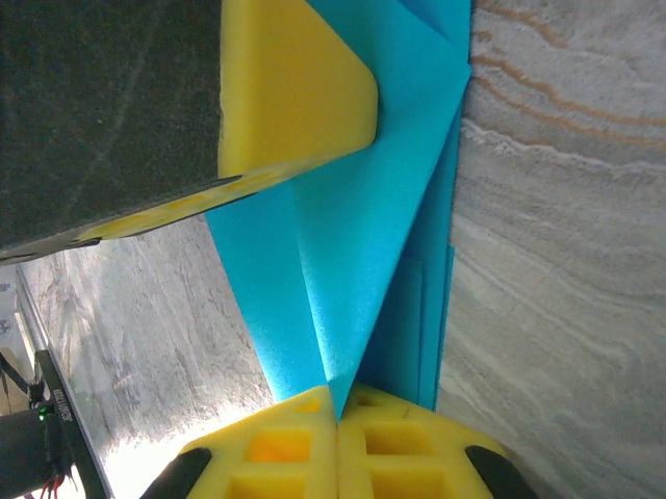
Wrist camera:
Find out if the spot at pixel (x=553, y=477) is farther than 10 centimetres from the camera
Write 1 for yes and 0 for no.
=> 0
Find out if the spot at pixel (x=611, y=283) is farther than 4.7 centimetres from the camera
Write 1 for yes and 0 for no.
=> 1
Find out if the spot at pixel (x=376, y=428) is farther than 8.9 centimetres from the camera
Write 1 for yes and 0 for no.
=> 0
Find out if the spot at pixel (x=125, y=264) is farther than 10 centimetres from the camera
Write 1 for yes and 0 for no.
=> 1
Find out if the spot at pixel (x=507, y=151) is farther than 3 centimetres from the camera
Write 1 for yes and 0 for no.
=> 1
